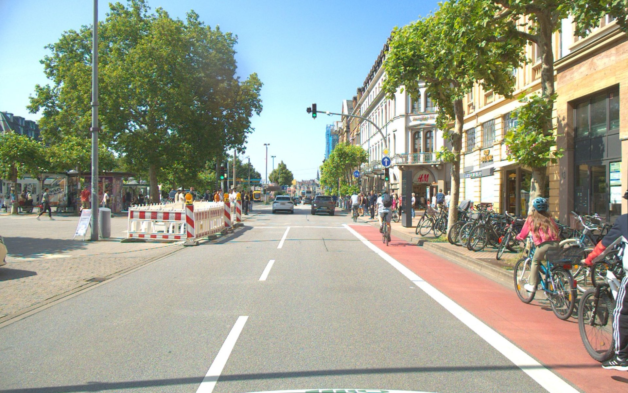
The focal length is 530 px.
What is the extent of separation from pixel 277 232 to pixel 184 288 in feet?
42.0

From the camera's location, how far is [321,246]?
1586 cm

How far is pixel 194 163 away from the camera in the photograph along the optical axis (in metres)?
48.1

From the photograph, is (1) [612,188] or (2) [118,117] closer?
(1) [612,188]

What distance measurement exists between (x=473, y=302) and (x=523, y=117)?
5172 mm

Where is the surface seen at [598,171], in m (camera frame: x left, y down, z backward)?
(-10.13, -0.74, -19.15)

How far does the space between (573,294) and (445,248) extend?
7.96 metres

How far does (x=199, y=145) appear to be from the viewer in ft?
155

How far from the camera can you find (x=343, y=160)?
64.4 m

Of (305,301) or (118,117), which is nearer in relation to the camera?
(305,301)

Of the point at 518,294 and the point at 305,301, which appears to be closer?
the point at 305,301

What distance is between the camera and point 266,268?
1103 cm

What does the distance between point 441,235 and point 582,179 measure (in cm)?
524

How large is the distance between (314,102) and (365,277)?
2348 cm

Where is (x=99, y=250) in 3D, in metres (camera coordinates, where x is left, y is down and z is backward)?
(6.24, 1.54, -15.02)

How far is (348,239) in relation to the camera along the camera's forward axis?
18815 millimetres

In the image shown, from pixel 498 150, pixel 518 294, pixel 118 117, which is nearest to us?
pixel 518 294

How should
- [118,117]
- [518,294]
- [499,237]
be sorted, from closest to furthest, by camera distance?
[518,294], [499,237], [118,117]

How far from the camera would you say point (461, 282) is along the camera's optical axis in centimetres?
955

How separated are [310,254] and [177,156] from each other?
3720cm

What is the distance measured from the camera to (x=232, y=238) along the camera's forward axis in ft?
64.8

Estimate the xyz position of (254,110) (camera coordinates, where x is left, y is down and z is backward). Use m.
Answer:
(5.96, -7.28, -48.54)

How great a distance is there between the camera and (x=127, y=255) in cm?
1414
